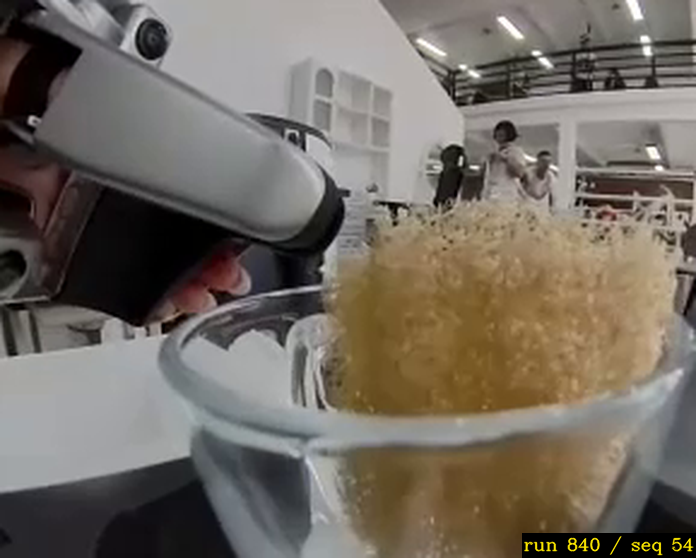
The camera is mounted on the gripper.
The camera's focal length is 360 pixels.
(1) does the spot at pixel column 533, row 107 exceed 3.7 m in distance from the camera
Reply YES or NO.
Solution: YES
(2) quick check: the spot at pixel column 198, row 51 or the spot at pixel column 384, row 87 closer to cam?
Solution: The spot at pixel column 198, row 51
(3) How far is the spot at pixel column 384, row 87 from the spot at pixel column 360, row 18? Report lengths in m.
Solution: 0.76 m
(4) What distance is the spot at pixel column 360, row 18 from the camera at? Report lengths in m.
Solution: 3.11 m
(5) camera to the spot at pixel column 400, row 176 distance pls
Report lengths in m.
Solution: 3.76 m
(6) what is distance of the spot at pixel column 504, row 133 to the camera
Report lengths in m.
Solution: 3.39 m
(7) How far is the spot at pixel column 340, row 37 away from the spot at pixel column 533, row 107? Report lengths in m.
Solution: 3.74 m
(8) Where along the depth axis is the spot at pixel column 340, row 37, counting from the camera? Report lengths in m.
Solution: 3.03 m
